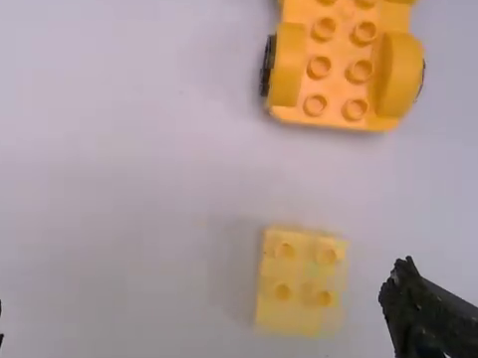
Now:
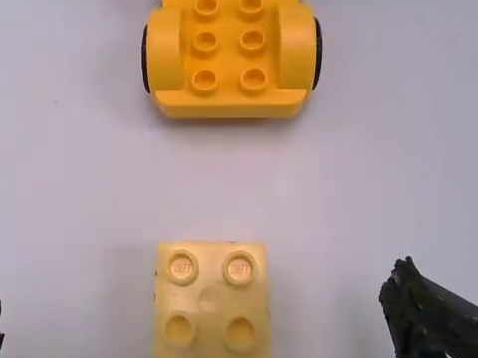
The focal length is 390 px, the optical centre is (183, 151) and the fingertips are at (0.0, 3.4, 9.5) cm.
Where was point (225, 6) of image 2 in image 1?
[342, 29]
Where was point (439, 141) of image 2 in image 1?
out of view
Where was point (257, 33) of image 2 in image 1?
[368, 63]
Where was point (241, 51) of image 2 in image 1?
[350, 79]
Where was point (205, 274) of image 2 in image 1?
[302, 260]
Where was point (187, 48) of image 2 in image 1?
[304, 69]
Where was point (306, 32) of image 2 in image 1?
[413, 74]
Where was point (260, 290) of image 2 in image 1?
[340, 275]
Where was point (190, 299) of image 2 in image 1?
[291, 276]
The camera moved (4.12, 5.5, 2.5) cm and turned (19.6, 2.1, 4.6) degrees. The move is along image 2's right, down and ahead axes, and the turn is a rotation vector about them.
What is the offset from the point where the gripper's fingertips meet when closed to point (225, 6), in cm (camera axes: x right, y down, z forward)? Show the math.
Match in image 1: (342, 29)
Lens distortion: small
With the camera's turn undone = (342, 29) rotated by (-19.6, -2.1, -4.6) degrees = (314, 156)
Disparity in y = 156 − 6 = 150 px
Pixels from centre = 156 − 151 = 5 px
Depth = (focal length × move down − pixels from centre × move ahead) ÷ disparity = (390 × 5.5 − 5 × 2.5) ÷ 150 = (2145 − 12.5) ÷ 150 = 2132.5 ÷ 150 = 14.2 cm
Right of the camera = (x − centre x) × depth ÷ focal length = (225 − 183) × 14.2 ÷ 390 = 1.5 cm
Down from the camera = (y − centre y) × depth ÷ focal length = (6 − 151) × 14.2 ÷ 390 = -5.3 cm
Offset = (right, down, depth) − fingertips = (1.5, -5.3, 14.2) − (0.0, 3.4, 9.5) = (1.5, -8.7, 4.7) cm
Would the fingertips close on that exact spot? no
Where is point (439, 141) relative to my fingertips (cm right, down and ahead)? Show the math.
Match in image 1: out of view, so can't triangulate
Depth by eye ≈ 13.8 cm
Right of the camera = (x − centre x) × depth ÷ focal length = (439 − 183) × 13.8 ÷ 390 = 9.1 cm
Down from the camera = (y − centre y) × depth ÷ focal length = (141 − 151) × 13.8 ÷ 390 = -0.4 cm
Offset = (right, down, depth) − fingertips = (9.1, -0.4, 13.8) − (0.0, 3.4, 9.5) = (9.1, -3.8, 4.3) cm
Would the fingertips close on that exact spot? no
